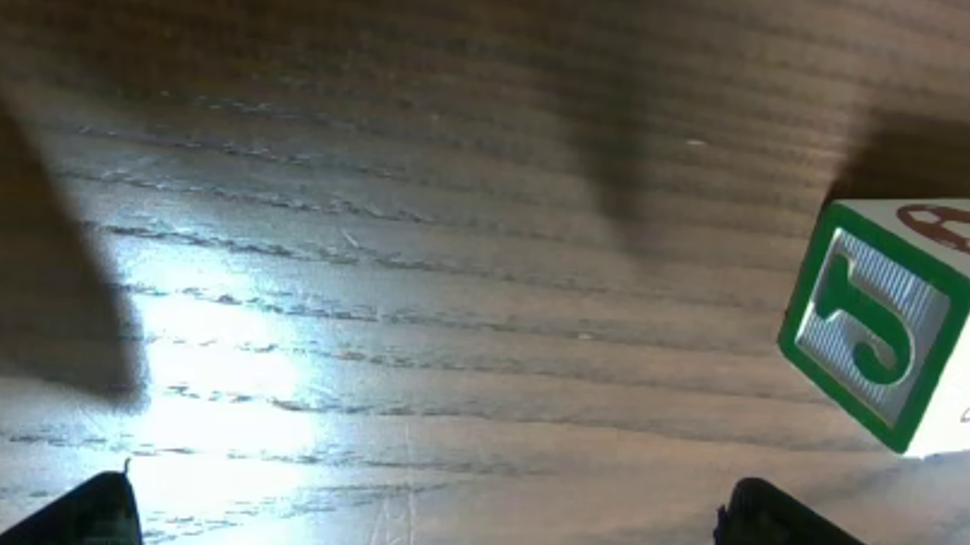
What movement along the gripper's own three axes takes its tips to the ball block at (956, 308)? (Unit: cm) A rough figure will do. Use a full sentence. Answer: In gripper coordinates, the offset from the fingertips to the ball block at (956, 308) is 6 centimeters to the right, 3 centimeters up and 1 centimeter forward.
